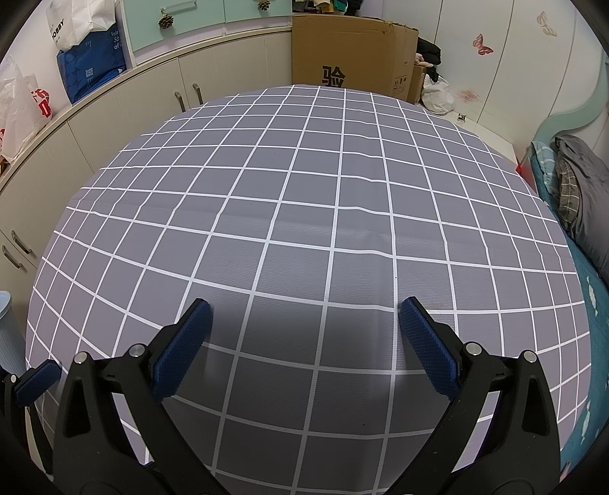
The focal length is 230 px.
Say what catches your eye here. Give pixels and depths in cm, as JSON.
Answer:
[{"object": "cardboard box", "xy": [350, 61], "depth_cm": 68.1}]

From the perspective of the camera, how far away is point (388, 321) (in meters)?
0.107

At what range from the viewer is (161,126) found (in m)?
0.244

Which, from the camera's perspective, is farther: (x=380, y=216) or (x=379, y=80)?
(x=379, y=80)

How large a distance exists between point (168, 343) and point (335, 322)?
0.251ft

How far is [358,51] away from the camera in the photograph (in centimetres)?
63.2

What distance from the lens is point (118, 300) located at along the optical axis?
0.108 metres

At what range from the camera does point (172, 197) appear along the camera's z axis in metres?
0.163

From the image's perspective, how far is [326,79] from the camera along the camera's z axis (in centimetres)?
79.2

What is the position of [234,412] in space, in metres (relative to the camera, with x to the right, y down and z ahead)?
(-0.033, 0.081, 0.080)

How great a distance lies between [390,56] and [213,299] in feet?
2.869

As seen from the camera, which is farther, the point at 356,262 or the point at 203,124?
the point at 203,124

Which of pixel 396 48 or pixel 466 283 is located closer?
pixel 466 283

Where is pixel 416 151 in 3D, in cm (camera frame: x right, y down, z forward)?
(11.0, -8.3, 20.5)

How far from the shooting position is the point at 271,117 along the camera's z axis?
23.9 cm

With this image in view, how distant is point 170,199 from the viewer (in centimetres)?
16.1

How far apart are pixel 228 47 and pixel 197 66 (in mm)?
139

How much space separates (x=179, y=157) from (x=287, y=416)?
0.749 ft
